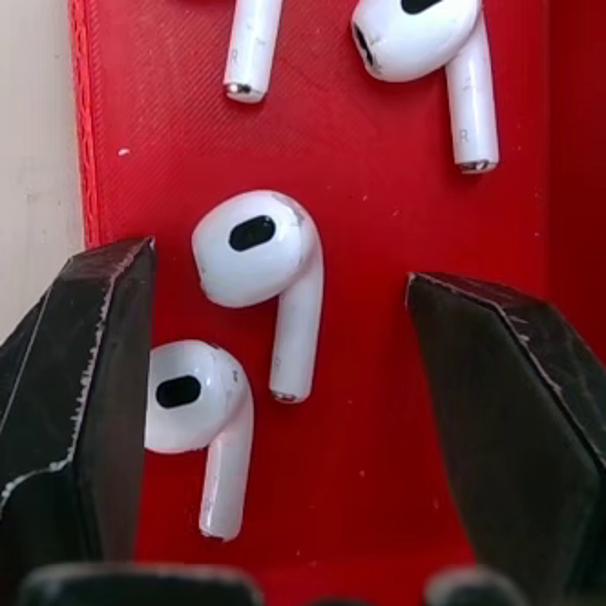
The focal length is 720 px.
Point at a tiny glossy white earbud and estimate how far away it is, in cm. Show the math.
Location: (256, 243)
Opposite edges: (243, 193), (295, 402)
Apparent size = sqrt((295 - 243)^2 + (402 - 193)^2) = 215 px
Physical size ≈ 3.2 cm
Distance from the camera = focal length * physical size / apparent size = 720 * 3.2 / 215 = 10.7 cm
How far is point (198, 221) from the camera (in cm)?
10.6
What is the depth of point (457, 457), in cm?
9.1
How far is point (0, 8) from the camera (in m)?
0.107
